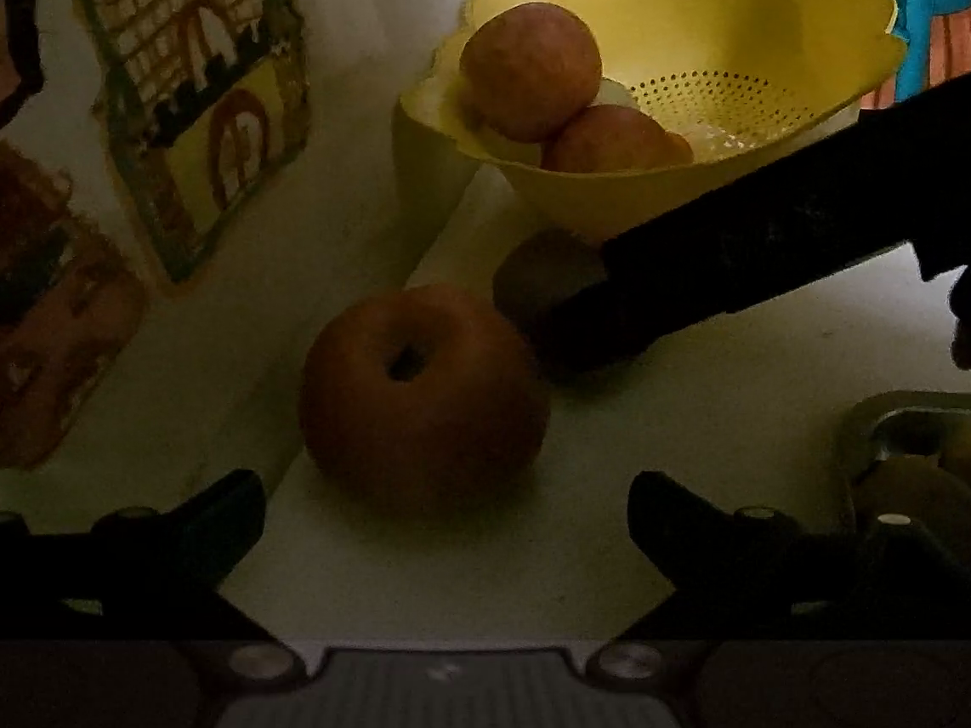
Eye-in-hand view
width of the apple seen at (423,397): 6.7 cm.
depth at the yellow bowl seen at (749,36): 29.0 cm.
